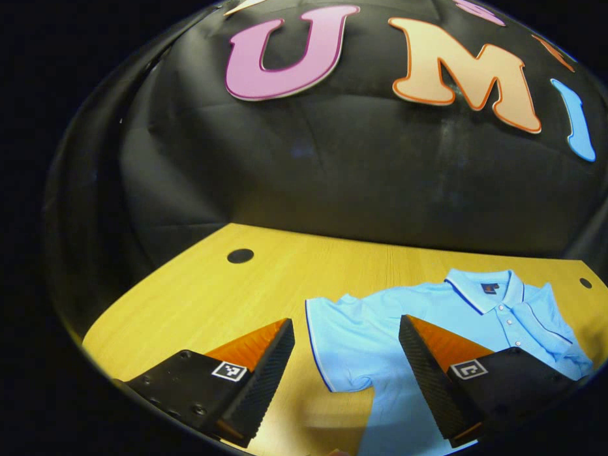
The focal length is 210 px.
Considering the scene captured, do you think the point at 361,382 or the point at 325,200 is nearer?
the point at 361,382

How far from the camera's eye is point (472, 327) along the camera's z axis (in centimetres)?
16.2

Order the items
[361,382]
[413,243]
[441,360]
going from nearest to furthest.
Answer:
[441,360] < [361,382] < [413,243]

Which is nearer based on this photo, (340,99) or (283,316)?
(283,316)

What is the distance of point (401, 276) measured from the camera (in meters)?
0.292

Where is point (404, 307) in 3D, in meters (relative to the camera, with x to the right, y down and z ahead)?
(0.124, 0.118, 0.227)

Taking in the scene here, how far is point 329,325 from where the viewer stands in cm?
21.7

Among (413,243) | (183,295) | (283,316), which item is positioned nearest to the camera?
(283,316)

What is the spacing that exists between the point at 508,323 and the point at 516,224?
27.9 centimetres

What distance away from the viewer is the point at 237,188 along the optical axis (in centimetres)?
45.8

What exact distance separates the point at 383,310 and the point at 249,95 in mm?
490

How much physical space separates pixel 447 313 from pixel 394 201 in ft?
0.797

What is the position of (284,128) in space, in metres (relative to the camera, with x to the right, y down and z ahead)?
(-0.047, -0.215, 0.358)

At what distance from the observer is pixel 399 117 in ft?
0.926

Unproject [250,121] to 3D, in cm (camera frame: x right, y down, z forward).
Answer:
(-12.2, -24.5, 36.9)

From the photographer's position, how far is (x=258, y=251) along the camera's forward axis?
390 mm

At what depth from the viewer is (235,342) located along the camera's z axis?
0.104 metres

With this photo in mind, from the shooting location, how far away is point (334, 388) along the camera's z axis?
0.136 metres

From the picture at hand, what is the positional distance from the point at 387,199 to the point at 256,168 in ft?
0.900

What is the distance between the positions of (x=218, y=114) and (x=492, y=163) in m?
0.579

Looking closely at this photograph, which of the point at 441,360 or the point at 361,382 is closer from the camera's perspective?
the point at 441,360

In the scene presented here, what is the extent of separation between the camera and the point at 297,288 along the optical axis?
286mm
